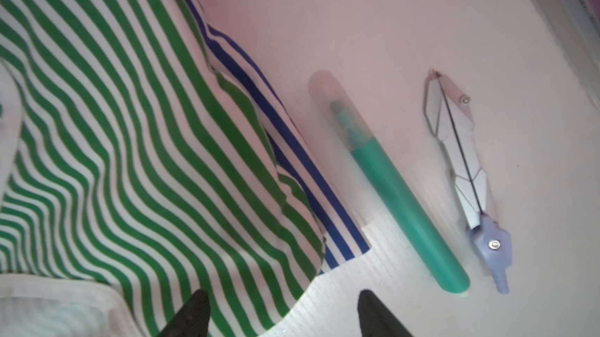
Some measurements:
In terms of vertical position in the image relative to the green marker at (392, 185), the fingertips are further down.
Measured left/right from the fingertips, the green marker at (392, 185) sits 5.8cm to the right.
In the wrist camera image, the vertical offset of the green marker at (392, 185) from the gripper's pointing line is 2.5cm up.
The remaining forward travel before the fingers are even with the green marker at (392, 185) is 4.7cm.
